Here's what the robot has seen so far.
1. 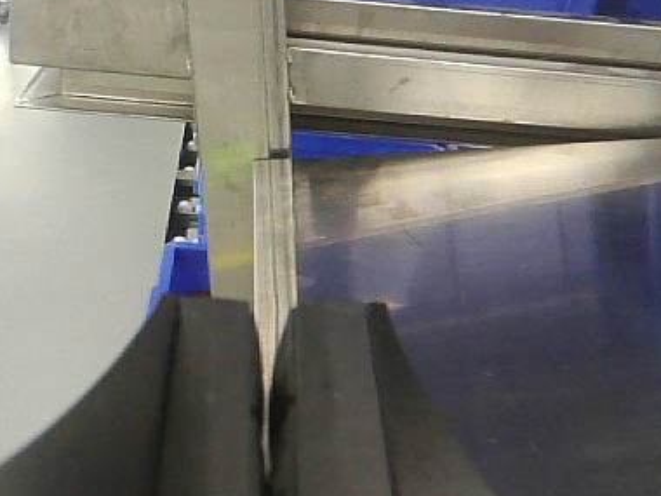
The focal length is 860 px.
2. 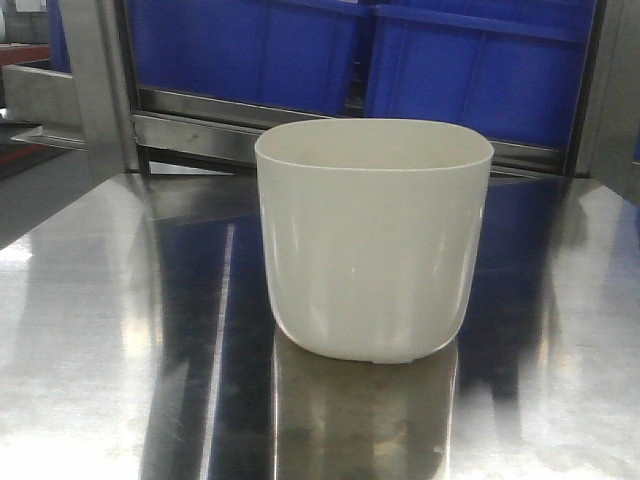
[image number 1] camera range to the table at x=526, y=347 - 37.6 cm
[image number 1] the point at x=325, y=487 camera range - 8.2 cm
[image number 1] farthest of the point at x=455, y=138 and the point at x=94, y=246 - The point at x=94, y=246
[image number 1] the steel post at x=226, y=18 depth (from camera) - 52.7 cm
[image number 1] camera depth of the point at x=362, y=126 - 58.7 cm
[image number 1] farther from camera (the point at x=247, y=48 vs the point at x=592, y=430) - The point at x=247, y=48
